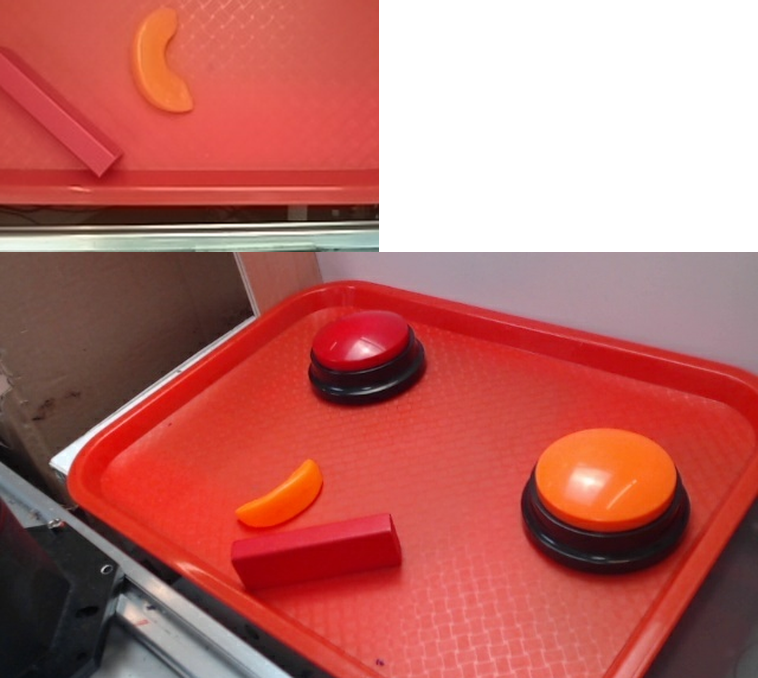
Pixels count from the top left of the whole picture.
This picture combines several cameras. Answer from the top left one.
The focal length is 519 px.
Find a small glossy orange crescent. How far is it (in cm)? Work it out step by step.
Pixel: (162, 60)
Edges: (150, 15), (167, 112)
Size in the image = sqrt((167 - 150)**2 + (112 - 15)**2) = 98 px
Physical size ~ 5.6 cm
Distance = focal length * physical size / size in the image = 519 * 5.6 / 98 = 29.7 cm
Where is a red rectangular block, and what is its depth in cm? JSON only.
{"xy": [47, 110], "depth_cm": 27.1}
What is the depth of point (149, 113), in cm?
29.7
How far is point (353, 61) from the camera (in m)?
0.303
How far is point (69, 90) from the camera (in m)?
0.296
